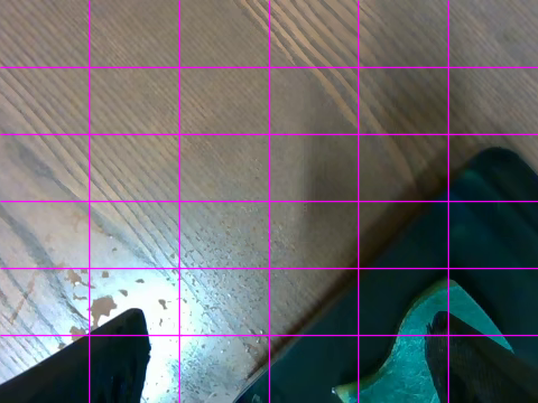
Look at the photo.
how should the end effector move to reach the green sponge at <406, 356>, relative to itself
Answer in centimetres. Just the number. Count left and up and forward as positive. [-8.2, -13.3, 10.7]
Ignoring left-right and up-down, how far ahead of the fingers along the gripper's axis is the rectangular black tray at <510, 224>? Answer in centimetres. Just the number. 17.7
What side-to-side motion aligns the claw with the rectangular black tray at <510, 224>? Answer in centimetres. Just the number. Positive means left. -17.5
